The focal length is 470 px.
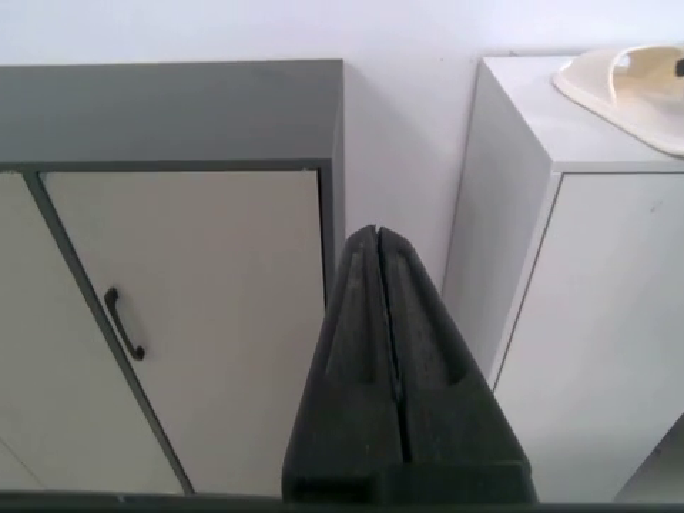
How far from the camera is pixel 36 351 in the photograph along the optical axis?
0.608 m

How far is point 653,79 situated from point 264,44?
472 mm

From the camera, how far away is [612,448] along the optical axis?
726 mm

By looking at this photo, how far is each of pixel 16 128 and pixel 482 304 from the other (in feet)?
1.900

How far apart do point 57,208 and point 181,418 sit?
0.372 meters

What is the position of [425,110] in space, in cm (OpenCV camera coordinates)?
(11.9, -21.4, 70.6)

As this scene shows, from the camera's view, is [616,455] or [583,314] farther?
[616,455]

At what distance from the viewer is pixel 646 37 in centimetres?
63.4

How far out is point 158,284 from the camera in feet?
1.709

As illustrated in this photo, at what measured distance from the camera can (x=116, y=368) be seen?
62.1 centimetres

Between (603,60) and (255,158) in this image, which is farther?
(603,60)

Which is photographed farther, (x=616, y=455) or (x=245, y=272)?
(x=616, y=455)

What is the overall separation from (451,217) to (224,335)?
443mm

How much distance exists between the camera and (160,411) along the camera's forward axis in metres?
0.687

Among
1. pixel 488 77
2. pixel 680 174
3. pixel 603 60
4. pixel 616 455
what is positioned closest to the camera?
pixel 680 174

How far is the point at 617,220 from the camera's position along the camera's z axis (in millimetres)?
451

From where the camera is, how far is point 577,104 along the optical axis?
0.516 meters

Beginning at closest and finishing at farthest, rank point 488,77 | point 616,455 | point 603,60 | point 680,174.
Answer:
point 680,174
point 603,60
point 488,77
point 616,455

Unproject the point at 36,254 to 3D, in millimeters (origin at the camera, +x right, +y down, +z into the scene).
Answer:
(-326, -2, 501)

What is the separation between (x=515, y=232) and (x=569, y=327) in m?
0.137

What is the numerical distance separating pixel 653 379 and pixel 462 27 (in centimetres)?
51.6

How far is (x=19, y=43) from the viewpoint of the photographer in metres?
0.654

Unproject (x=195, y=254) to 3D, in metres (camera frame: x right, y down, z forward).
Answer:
(-0.153, -0.002, 0.490)
